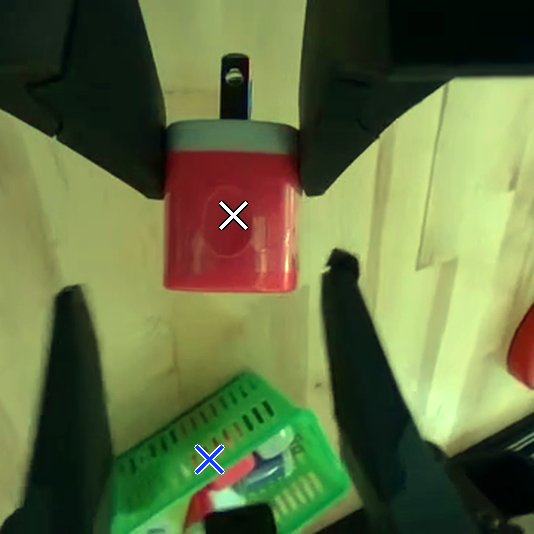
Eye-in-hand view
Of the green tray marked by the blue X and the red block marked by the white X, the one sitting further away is the green tray.
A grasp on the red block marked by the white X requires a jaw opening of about 2.6 centimeters.
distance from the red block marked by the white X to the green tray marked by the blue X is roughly 21.0 centimeters
